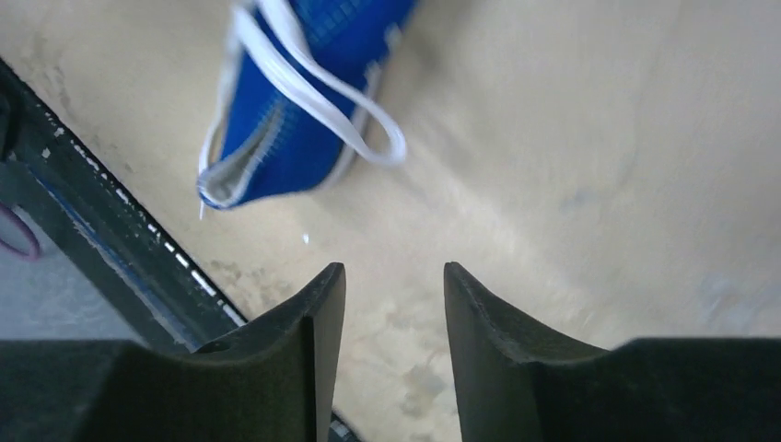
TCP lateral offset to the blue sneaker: Left: 33 millimetres
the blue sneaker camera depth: 152 millimetres
